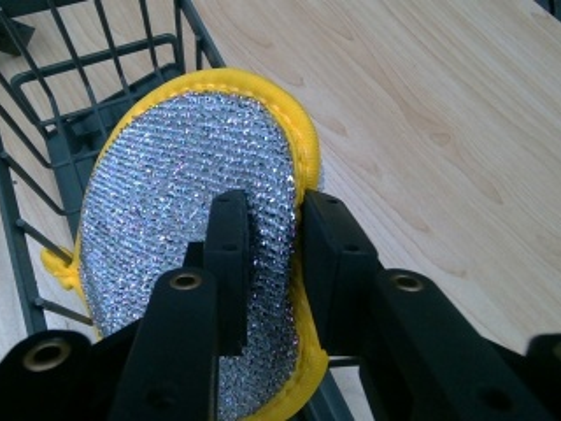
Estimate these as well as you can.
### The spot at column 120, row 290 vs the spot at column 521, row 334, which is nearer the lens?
the spot at column 120, row 290

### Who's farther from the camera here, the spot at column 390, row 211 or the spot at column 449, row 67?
The spot at column 449, row 67, it's more distant.

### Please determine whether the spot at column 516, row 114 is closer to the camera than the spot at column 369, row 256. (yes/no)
no

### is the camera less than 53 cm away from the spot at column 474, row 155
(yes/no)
yes

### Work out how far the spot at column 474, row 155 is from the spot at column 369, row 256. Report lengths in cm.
They're about 23.8 cm apart.

